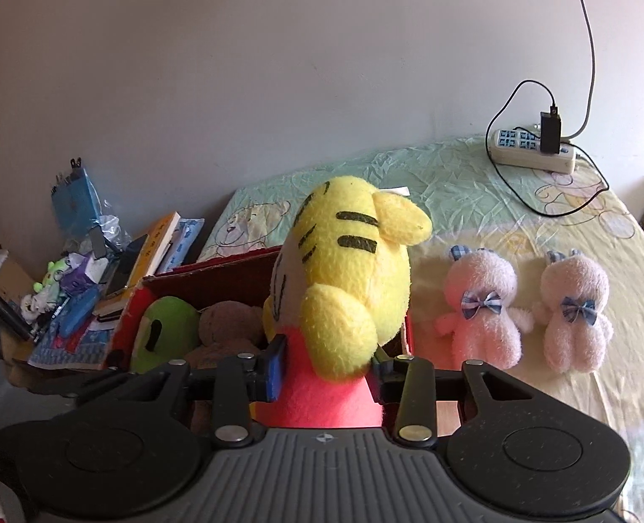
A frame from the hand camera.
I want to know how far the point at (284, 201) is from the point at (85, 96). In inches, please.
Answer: 24.6
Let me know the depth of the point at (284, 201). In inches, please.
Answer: 23.9
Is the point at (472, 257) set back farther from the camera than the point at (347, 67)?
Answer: no
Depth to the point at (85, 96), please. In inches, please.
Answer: 21.6
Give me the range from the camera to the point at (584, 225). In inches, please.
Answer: 13.1
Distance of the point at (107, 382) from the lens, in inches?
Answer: 6.1
